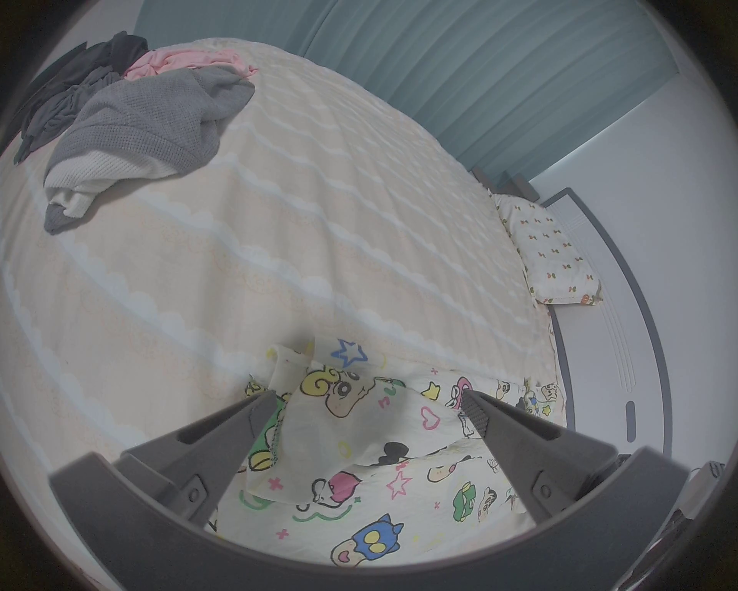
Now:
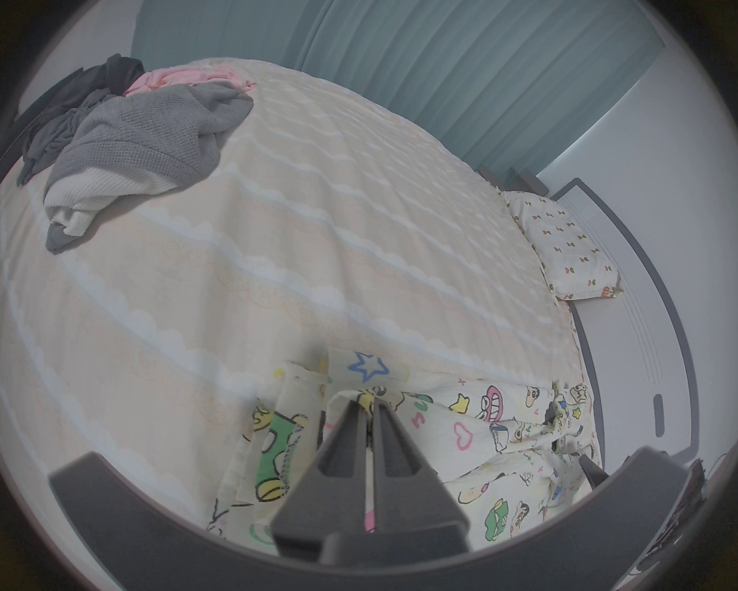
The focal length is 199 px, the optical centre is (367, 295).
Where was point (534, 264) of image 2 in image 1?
[516, 267]
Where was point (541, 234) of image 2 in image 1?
[526, 238]
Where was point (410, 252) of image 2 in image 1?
[396, 249]
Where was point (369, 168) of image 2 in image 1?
[364, 164]
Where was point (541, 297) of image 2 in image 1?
[521, 299]
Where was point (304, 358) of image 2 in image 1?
[293, 341]
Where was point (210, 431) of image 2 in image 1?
[207, 405]
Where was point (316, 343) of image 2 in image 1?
[304, 328]
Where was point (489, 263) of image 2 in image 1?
[472, 263]
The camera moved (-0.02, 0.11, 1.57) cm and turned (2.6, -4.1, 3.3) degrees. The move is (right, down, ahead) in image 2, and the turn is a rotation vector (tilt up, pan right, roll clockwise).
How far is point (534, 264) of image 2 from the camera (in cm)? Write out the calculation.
Match in image 1: (516, 267)
Lens distortion: too large to triangulate
Depth ≈ 55.3 cm
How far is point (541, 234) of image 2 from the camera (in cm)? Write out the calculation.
Match in image 1: (526, 238)
Lens distortion: too large to triangulate
Depth ≈ 65.6 cm
